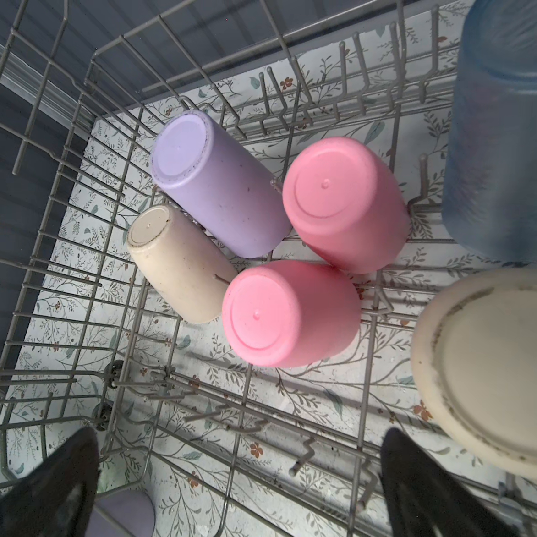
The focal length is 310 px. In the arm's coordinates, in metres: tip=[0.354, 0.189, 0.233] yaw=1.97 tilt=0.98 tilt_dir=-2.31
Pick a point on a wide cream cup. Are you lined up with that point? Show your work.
Wide cream cup: at (535, 376)
Going straight down, the gripper lands at: (361, 416)
Offset right in the picture ≈ 0.090 m
Offset up in the picture ≈ 0.018 m
Picture right, in the arm's axes = (cos(yaw), sin(yaw)) = (cos(1.97), sin(1.97)) = (-0.389, 0.921)
Picture up, in the arm's axes = (-sin(yaw), cos(yaw)) = (-0.921, -0.389)
Move = offset right × picture right + offset up × picture up = 0.090 × (-0.389, 0.921) + 0.018 × (-0.921, -0.389) = (-0.052, 0.076) m
Target = tip + move = (0.354, 0.189) + (-0.052, 0.076) = (0.302, 0.265) m
Length of the move = √((-0.052)² + 0.076²) = 0.092 m
Lined up (within 0.02 m)? 0.092 ≥ 0.02, so no
